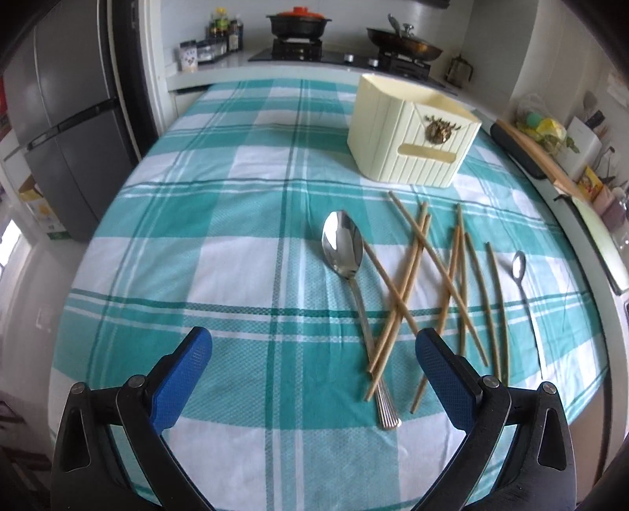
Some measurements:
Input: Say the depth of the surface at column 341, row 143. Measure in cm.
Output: Looks like 36.9 centimetres.
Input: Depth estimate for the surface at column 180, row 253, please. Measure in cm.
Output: Roughly 22.3 centimetres.
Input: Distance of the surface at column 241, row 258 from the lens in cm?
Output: Depth: 22.7 centimetres.
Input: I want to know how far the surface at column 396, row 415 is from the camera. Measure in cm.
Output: 15.5 centimetres.
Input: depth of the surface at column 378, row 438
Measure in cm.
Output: It's about 14.4 centimetres away.
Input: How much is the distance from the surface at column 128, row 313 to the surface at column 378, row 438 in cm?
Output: The distance is about 24.5 centimetres.
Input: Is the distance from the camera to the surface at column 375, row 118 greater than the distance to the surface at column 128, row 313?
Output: Yes
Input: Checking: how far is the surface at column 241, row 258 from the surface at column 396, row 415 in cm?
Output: About 19.6 centimetres.
